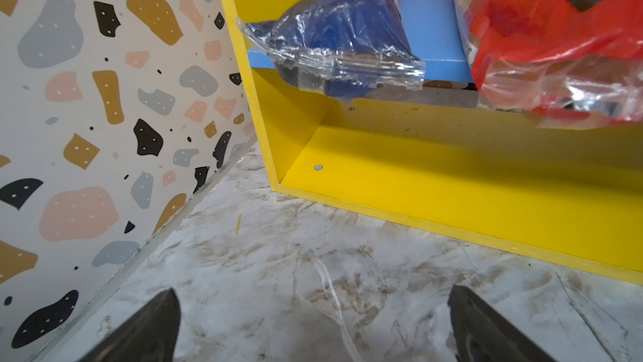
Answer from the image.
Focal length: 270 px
Prompt: How much do I need to move up or down, in my own frame, to center the gripper on the blue-ended bag located at (345, 31), in centimeters?
Response: up 7.9 centimetres

Prompt: Which direction, up or down in its own view, must the hand go to point right at the red bag located at (559, 35)?
Response: up

Prompt: does the tool need to go right to center on the red bag located at (559, 35)
True or false?
Response: true

Prompt: State whether the blue-ended bag located at (345, 31) appears left or right of the gripper.
Response: right

